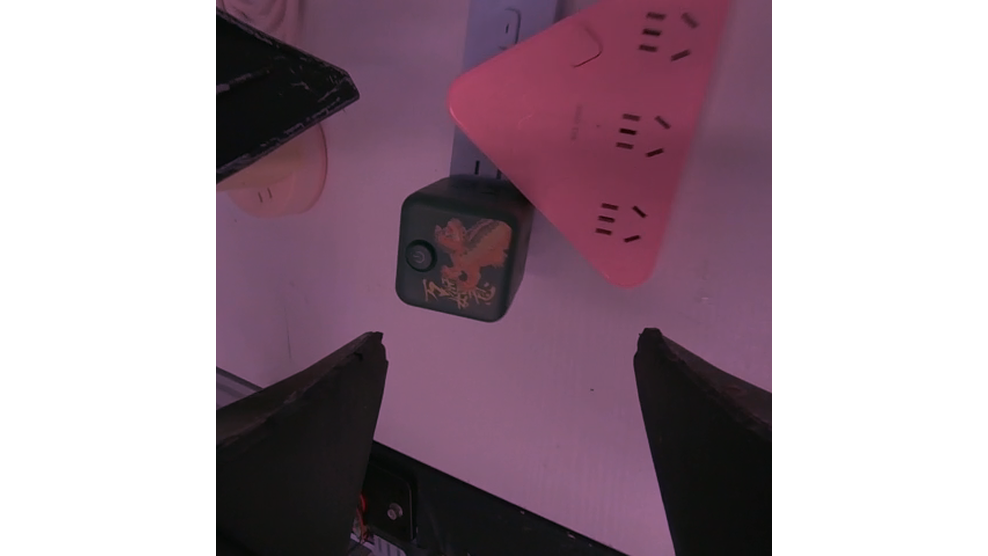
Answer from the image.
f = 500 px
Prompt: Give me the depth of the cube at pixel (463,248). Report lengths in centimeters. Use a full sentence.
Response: From where the picture was taken, the cube at pixel (463,248) is about 22.5 cm away.

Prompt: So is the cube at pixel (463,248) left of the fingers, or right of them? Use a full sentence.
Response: Compared with the jaws, the cube at pixel (463,248) is off to the left.

